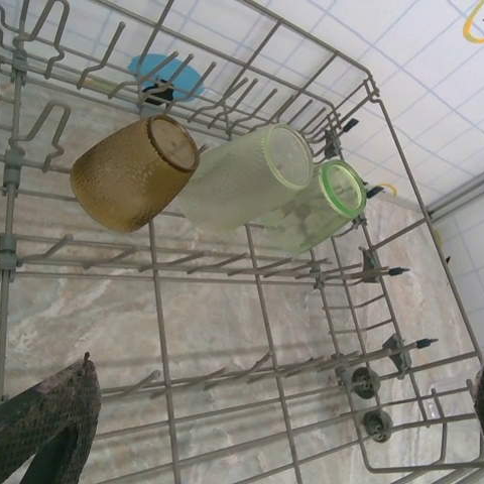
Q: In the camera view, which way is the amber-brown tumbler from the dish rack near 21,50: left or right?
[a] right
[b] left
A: a
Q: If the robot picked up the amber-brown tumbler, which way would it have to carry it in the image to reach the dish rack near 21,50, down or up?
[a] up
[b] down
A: a
